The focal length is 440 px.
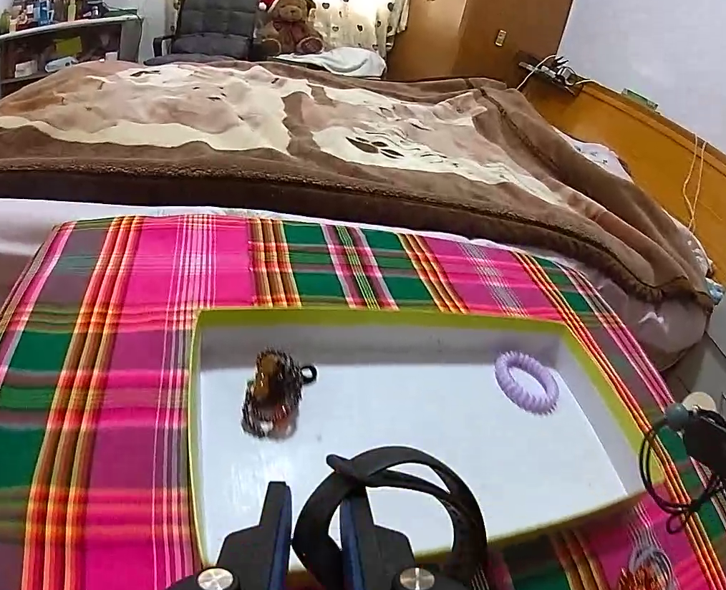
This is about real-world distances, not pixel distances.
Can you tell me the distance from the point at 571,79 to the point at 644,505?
1961 mm

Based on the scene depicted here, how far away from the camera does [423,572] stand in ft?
0.23

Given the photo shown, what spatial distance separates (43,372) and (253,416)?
5.14 inches

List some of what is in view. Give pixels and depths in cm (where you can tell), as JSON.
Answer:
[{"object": "black band", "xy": [457, 504]}, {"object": "purple coil", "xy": [528, 382], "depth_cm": 30.7}]

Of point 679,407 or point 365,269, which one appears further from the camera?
point 365,269

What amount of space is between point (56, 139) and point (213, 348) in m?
0.59

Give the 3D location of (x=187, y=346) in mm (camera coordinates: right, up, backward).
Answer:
(-107, -29, -253)

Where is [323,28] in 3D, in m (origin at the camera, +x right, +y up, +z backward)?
(-0.173, 1.581, -2.238)

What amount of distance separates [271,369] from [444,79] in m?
1.95

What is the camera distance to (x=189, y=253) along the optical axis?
33.4 cm

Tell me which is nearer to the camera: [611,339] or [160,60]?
[611,339]

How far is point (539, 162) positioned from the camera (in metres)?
1.29

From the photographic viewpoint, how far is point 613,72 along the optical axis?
1.52 meters

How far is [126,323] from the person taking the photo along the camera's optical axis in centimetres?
25.6

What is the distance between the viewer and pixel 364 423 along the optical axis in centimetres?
23.8

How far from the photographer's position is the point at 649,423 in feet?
1.03

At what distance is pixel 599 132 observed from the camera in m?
1.55

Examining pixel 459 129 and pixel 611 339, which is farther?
pixel 459 129
